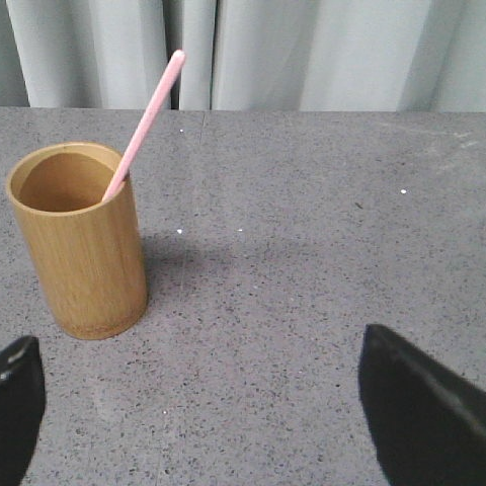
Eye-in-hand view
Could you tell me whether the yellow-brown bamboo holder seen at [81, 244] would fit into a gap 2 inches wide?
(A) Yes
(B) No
(B)
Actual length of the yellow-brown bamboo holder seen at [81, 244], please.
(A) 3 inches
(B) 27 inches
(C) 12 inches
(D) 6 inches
(D)
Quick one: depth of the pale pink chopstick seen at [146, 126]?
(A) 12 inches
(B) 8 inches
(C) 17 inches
(A)
